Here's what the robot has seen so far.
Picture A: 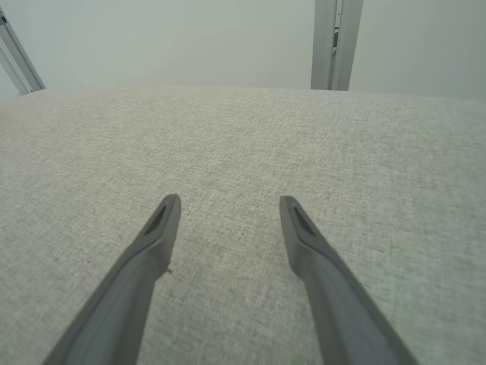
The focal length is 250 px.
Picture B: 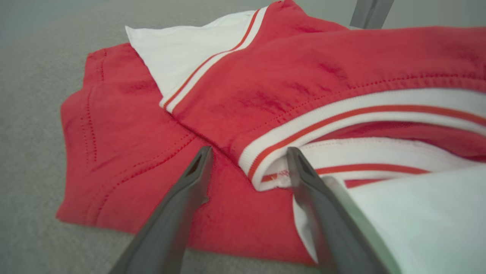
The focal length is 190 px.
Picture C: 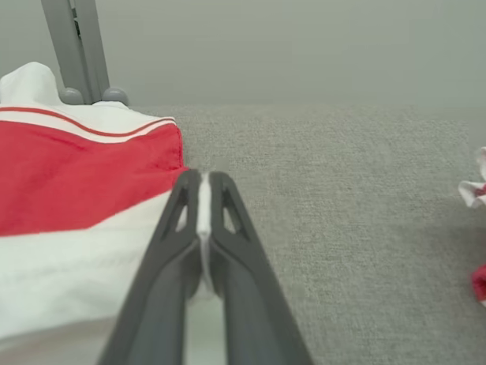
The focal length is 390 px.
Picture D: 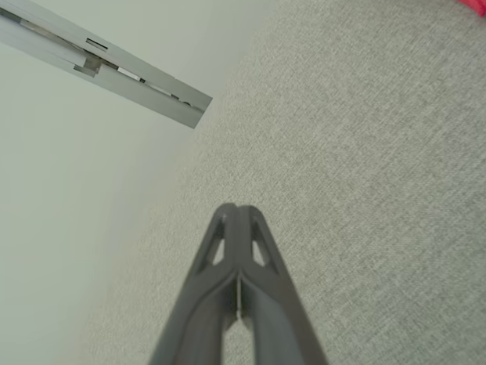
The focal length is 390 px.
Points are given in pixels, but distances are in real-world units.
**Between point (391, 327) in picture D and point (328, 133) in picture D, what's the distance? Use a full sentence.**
The distance of point (391, 327) in picture D from point (328, 133) in picture D is about 11.7 cm.

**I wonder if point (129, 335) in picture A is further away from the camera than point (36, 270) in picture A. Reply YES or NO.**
NO

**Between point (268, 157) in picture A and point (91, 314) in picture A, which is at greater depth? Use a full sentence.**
Between point (268, 157) in picture A and point (91, 314) in picture A, the one lying at greater depth is point (268, 157) in picture A.

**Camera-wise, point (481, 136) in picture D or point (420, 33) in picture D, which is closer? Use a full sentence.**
Comparing how far point (481, 136) in picture D and point (420, 33) in picture D are from the camera, the nearer is point (481, 136) in picture D.

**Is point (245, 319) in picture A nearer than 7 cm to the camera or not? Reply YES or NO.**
NO

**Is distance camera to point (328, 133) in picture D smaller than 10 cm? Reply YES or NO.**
NO

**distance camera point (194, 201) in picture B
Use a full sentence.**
From where the picture was taken, point (194, 201) in picture B is about 8.1 cm away.

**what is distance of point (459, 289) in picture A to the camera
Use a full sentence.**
Along the camera's viewing axis, point (459, 289) in picture A is 9.3 cm out.

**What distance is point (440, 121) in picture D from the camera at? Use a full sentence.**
Point (440, 121) in picture D is at a depth of 17.6 cm.

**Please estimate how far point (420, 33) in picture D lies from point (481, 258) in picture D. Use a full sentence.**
In the real scene, point (420, 33) in picture D and point (481, 258) in picture D are separated by 12.3 cm, point to point.

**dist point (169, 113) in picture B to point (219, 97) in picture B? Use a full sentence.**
As the crow flies, point (169, 113) in picture B to point (219, 97) in picture B is 4.1 cm.

